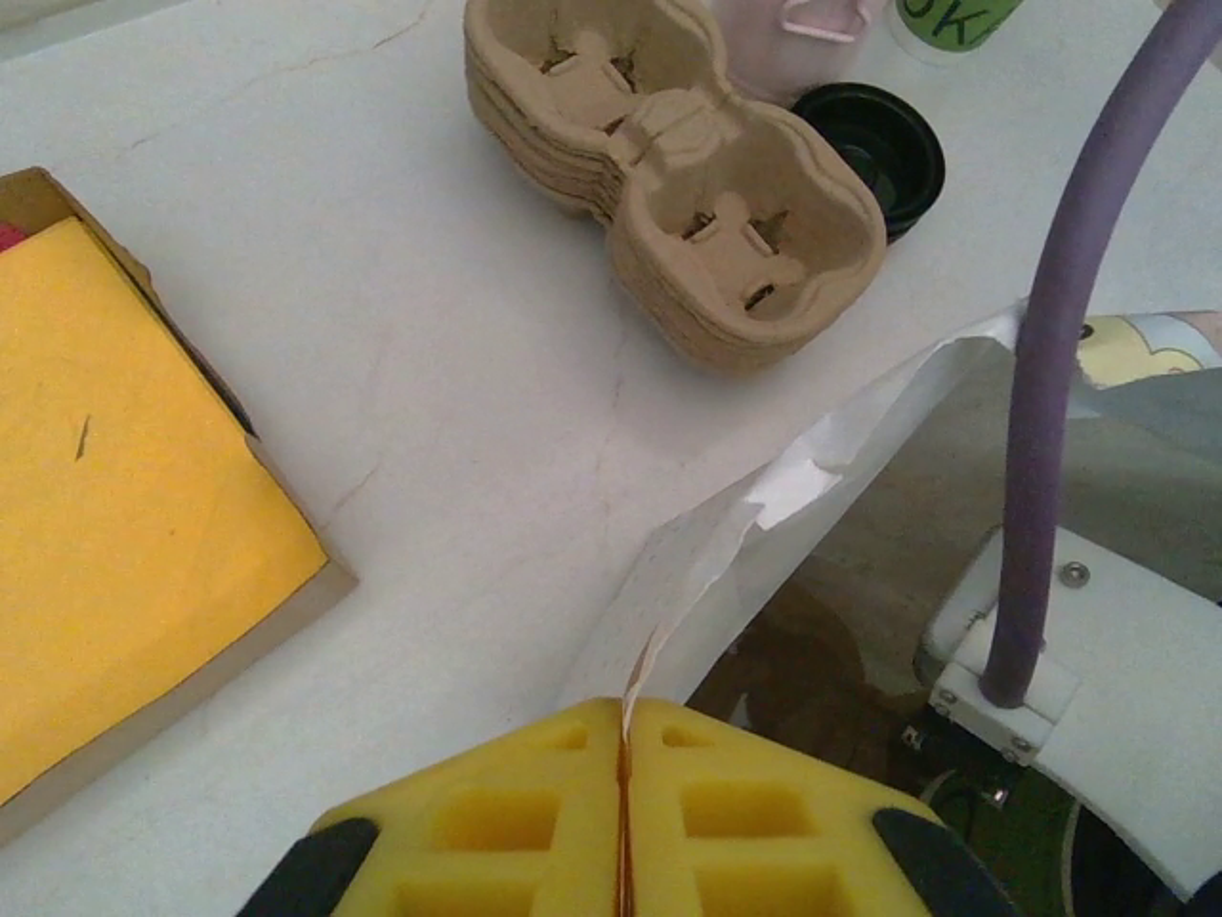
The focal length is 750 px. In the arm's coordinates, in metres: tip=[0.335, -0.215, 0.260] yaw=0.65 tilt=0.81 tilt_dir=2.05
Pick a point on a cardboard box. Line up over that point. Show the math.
Cardboard box: pixel (35, 201)
Going straight down, the gripper lands at: (524, 733)
Error right in the image ≈ -0.211 m
Error up in the image ≈ 0.207 m
Image right, in the arm's axes = (cos(yaw), sin(yaw)) = (cos(0.65), sin(0.65)) = (0.796, 0.605)
Image up, in the arm's axes = (-sin(yaw), cos(yaw)) = (-0.605, 0.796)
Move = error right * image right + error up * image up = -0.211 * (0.796, 0.605) + 0.207 * (-0.605, 0.796) = (-0.293, 0.037) m
New position = tip + move = (0.335, -0.215) + (-0.293, 0.037) = (0.042, -0.178) m
Distance to move = sqrt((-0.293)^2 + 0.037^2) = 0.295 m
Lined up to begin with (within 0.02 m)? 0.295 >= 0.02, so no
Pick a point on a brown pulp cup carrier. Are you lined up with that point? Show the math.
Brown pulp cup carrier: pixel (745, 234)
Going straight down, the gripper lands at: (524, 733)
Error right in the image ≈ 0.097 m
Error up in the image ≈ 0.227 m
Image right, in the arm's axes = (cos(yaw), sin(yaw)) = (cos(0.65), sin(0.65)) = (0.796, 0.605)
Image up, in the arm's axes = (-sin(yaw), cos(yaw)) = (-0.605, 0.796)
Move = error right * image right + error up * image up = 0.097 * (0.796, 0.605) + 0.227 * (-0.605, 0.796) = (-0.060, 0.239) m
New position = tip + move = (0.335, -0.215) + (-0.060, 0.239) = (0.275, 0.024) m
Distance to move = sqrt((-0.060)^2 + 0.239^2) = 0.246 m
Lined up (within 0.02 m)? 0.246 >= 0.02, so no
